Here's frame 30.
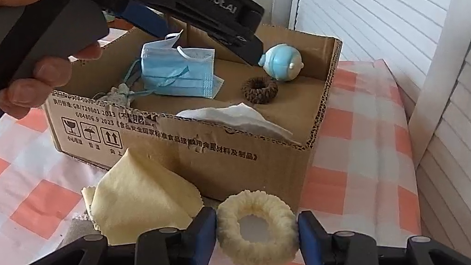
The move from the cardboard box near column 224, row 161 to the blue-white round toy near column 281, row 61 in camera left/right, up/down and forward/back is 5.3 cm to the right, 11.1 cm up and 16.1 cm forward.
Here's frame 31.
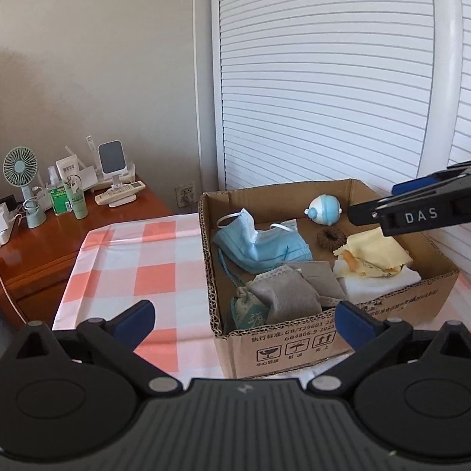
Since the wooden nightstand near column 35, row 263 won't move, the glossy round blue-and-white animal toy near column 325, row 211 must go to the left in the image to meet it.
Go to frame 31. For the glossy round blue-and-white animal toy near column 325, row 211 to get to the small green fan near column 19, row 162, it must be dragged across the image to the left.
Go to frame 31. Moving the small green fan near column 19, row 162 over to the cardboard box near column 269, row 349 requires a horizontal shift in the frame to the right.
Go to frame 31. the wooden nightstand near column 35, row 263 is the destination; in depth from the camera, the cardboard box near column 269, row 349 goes farther
